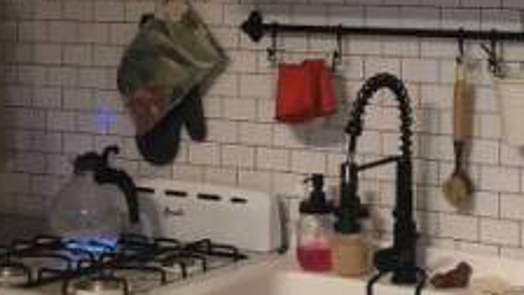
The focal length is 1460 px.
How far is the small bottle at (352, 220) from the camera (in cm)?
287.9
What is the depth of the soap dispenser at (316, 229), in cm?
292.4
